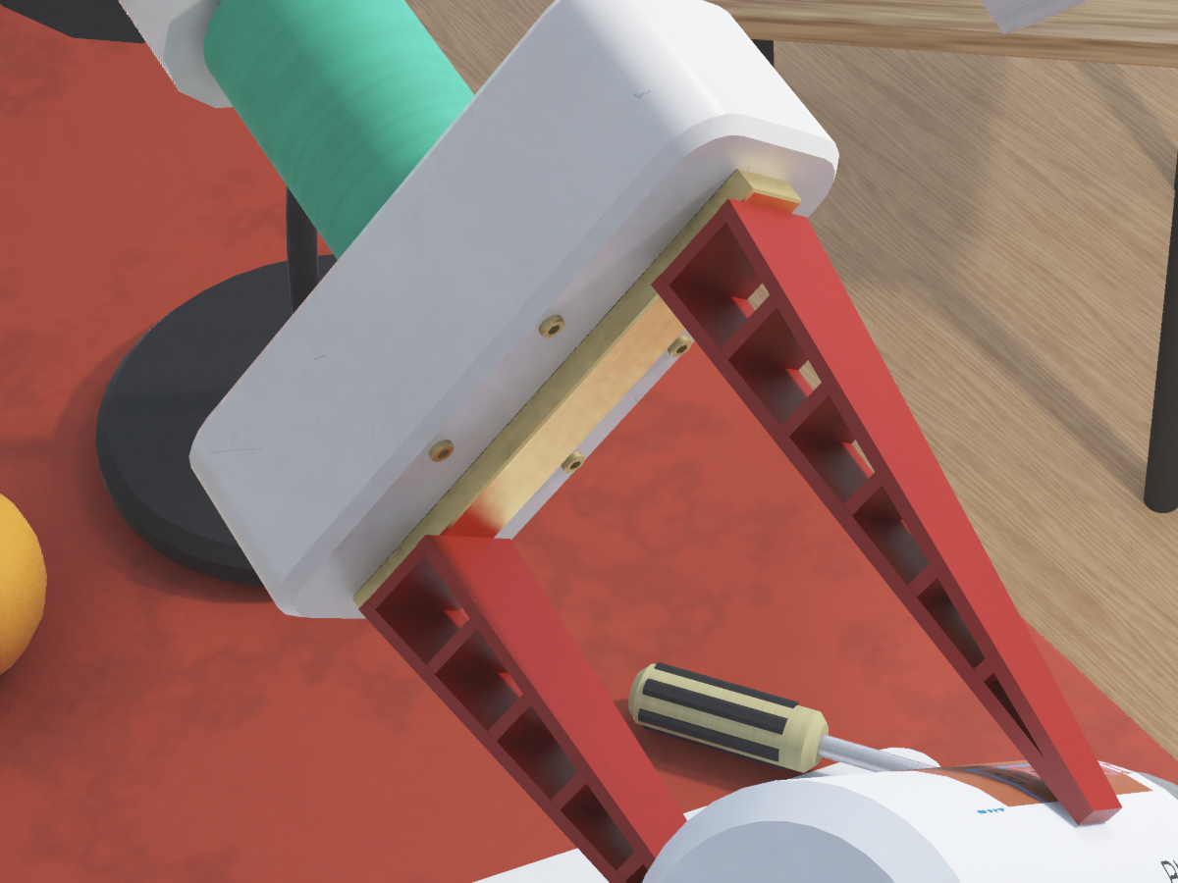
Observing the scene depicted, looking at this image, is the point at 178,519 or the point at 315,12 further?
the point at 178,519

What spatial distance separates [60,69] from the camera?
3.631ft

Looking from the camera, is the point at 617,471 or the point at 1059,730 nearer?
the point at 1059,730

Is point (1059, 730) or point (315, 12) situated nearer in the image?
point (1059, 730)

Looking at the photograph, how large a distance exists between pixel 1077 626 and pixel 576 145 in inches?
62.29

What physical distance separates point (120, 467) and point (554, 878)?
0.730ft

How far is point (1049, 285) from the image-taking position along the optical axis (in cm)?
227.8

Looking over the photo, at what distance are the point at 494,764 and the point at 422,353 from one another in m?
0.351

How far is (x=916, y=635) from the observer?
0.858 meters

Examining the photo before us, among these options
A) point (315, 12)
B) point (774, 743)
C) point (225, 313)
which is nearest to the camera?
point (315, 12)

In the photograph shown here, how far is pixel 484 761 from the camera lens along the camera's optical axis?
0.835 m

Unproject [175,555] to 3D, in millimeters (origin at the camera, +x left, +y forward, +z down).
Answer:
(138, 896, 38)

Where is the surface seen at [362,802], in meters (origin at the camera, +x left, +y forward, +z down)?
(0.070, 0.828, 0.111)

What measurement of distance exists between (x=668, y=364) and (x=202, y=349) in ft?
1.466

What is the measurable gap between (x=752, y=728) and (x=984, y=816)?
0.390 meters

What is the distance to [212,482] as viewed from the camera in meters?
0.535

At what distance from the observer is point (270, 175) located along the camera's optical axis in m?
1.047

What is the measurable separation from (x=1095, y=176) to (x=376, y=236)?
6.348 ft

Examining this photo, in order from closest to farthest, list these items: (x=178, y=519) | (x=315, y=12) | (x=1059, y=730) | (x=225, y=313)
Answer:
(x=1059, y=730) < (x=315, y=12) < (x=178, y=519) < (x=225, y=313)

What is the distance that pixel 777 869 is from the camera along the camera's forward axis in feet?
1.354

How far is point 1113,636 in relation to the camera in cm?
200.2

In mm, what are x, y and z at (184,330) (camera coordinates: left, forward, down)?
(145, 961, -40)

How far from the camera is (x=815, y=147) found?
1.641ft
